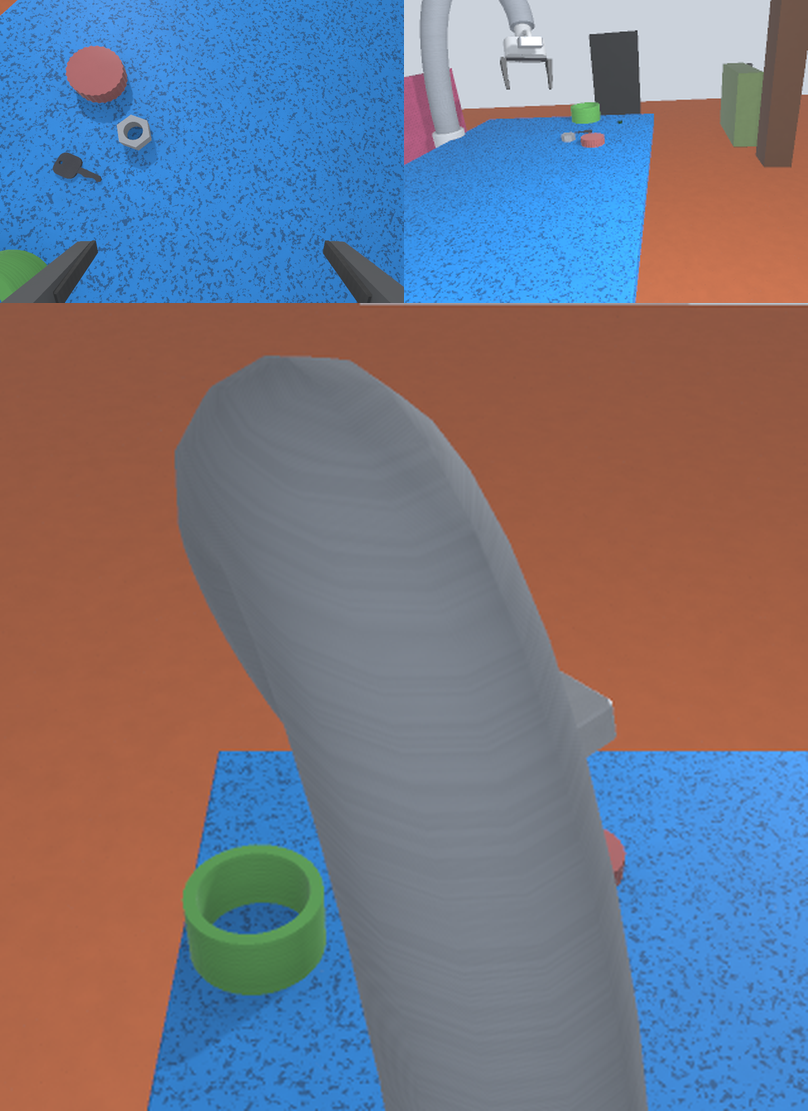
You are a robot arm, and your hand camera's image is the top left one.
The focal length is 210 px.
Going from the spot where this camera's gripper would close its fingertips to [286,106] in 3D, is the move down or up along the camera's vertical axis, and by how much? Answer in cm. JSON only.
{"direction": "up", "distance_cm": 10.2}

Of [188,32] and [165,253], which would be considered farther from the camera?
[188,32]

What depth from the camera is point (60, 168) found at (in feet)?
0.73

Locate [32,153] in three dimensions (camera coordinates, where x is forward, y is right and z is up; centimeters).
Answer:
(22.6, -18.3, -0.2)

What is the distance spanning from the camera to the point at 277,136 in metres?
0.26

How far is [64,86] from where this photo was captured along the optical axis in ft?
0.80

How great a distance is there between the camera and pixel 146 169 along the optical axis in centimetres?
23.5

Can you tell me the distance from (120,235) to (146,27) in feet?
0.83

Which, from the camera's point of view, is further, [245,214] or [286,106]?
[286,106]

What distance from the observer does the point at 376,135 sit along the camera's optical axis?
0.27 m

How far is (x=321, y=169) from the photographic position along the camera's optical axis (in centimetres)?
25.7

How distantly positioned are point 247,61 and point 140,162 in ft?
0.61

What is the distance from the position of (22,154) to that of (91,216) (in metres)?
0.10

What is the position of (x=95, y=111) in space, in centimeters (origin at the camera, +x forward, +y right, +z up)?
(24.2, -12.3, 4.7)

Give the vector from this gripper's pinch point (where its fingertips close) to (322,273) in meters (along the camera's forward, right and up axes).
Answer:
(0.135, 0.131, -0.091)

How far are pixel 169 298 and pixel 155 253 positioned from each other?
1.82 inches

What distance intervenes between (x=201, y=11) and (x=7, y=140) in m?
0.28

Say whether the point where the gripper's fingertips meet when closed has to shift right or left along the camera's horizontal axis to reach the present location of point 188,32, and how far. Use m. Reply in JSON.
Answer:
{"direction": "left", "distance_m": 0.021}

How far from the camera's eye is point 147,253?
0.719 ft

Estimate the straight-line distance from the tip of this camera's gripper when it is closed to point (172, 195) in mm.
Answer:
139

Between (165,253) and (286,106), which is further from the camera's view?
(286,106)

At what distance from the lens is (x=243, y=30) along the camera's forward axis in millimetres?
282

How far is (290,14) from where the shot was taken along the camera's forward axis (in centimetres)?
29.5

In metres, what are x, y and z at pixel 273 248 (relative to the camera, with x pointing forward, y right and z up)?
(0.233, 0.079, -0.108)

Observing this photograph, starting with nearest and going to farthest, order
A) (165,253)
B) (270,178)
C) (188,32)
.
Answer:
(165,253)
(270,178)
(188,32)

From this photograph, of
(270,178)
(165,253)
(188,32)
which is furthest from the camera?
(188,32)

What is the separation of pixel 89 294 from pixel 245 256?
6.38 inches
